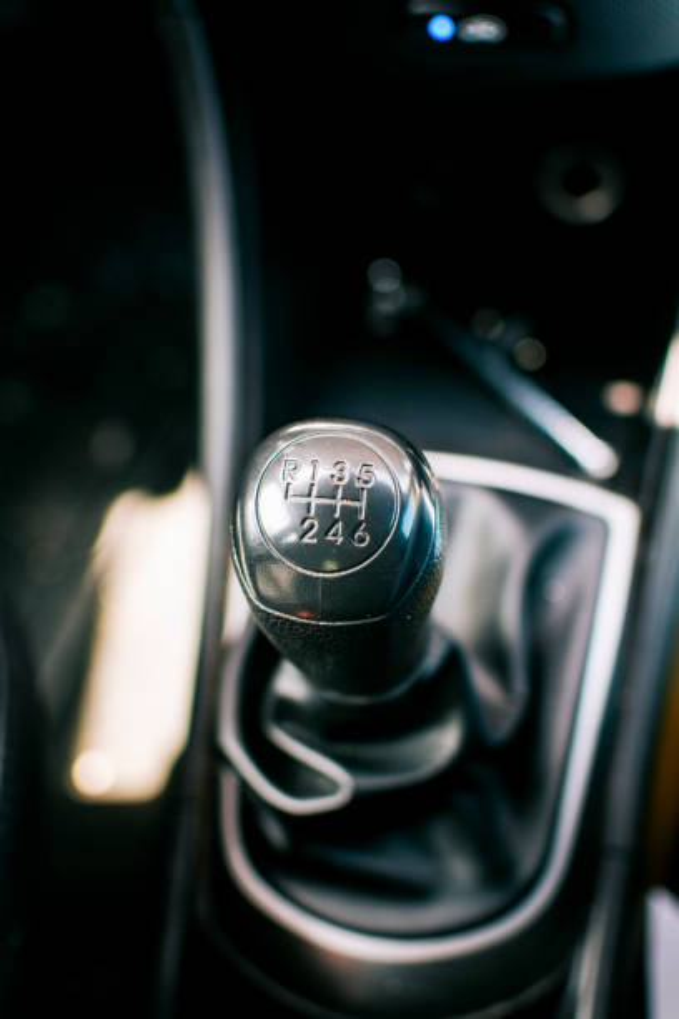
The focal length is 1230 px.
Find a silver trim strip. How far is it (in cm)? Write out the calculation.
Pixel: (576, 758)
Endpoints: (356, 958), (621, 498)
Span in the image = sqrt((621 - 356)^2 + (958 - 498)^2) = 531 px
Real span ≈ 17.9 cm
Distance = focal length * real span / span in the image = 1230 * 17.9 / 531 = 41.5 cm
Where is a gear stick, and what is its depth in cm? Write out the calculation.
Pixel: (340, 553)
Endpoints: (320, 420), (366, 703)
Span in the image = sqrt((366 - 320)^2 + (703 - 420)^2) = 287 px
Real span ≈ 7.0 cm
Distance = focal length * real span / span in the image = 1230 * 7.0 / 287 = 30.0 cm
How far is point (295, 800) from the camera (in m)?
0.378
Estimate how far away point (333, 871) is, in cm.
40.0
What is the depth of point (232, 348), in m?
0.541
